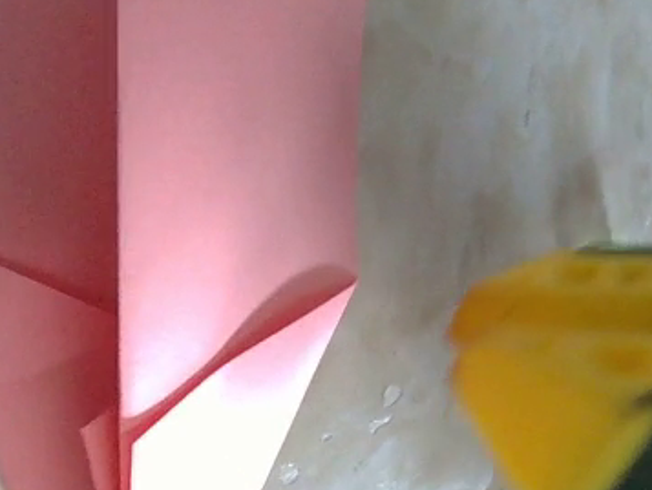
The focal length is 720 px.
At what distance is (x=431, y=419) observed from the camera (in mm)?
252

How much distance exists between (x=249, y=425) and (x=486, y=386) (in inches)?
2.88

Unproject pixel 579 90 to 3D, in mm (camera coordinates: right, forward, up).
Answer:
(110, 310, 67)

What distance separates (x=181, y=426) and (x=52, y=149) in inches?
2.66

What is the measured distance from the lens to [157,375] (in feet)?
0.534

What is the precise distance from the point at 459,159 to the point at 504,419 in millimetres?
129

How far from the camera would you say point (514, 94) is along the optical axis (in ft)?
0.881

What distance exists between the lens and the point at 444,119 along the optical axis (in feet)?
0.780

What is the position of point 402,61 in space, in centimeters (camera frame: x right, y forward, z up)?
(2.3, 21.8, 5.5)

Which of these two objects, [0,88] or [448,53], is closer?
[0,88]

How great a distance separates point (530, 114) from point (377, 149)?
0.095 meters

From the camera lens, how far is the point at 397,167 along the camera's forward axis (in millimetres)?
222

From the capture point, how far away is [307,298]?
19.8cm

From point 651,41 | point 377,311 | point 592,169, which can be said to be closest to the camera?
point 377,311

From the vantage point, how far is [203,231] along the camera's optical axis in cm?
17.0

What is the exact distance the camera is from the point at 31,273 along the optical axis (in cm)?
14.0

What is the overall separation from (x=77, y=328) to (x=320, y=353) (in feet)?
0.249

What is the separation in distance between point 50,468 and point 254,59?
0.338 ft

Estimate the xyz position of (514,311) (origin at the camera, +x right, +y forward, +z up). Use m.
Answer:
(0.041, 0.157, -0.015)

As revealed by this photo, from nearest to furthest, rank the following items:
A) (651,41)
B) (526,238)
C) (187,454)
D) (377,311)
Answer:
1. (187,454)
2. (377,311)
3. (526,238)
4. (651,41)

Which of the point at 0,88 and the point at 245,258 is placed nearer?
the point at 0,88

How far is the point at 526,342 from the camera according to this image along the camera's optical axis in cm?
13.4

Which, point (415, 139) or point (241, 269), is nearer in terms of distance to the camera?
point (241, 269)
